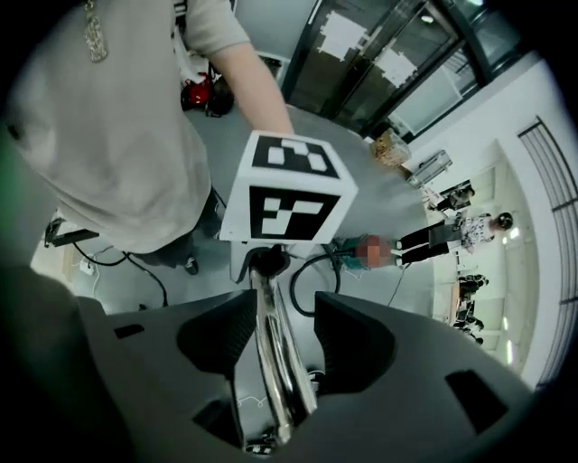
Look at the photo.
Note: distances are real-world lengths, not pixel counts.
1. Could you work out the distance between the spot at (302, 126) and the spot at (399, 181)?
Around 229 centimetres, point to point.
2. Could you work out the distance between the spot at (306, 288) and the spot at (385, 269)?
Around 121 centimetres, point to point.
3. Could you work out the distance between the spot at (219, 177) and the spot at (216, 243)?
Around 64 centimetres, point to point.
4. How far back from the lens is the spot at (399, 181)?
Somewhere near 233 centimetres.
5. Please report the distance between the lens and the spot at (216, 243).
About 107 centimetres from the camera.
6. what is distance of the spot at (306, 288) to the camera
The camera is 120 centimetres from the spot at (306, 288).
